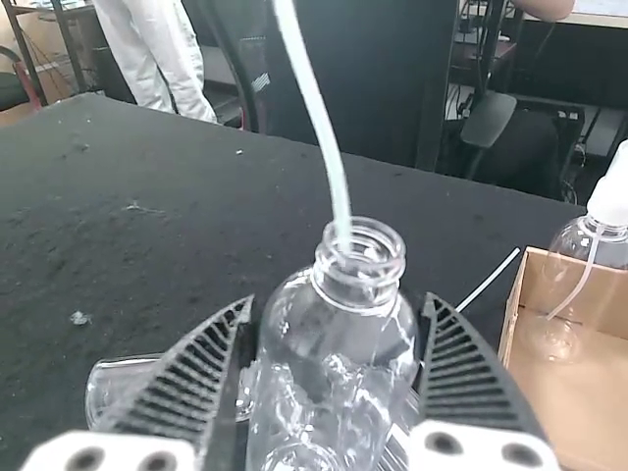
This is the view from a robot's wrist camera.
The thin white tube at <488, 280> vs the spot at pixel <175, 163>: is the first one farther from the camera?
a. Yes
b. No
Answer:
b
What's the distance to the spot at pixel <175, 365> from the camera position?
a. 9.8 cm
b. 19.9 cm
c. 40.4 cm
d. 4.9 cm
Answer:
a
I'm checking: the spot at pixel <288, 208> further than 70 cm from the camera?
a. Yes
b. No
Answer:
b
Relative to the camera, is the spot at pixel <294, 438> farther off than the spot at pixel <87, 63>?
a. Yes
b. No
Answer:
b
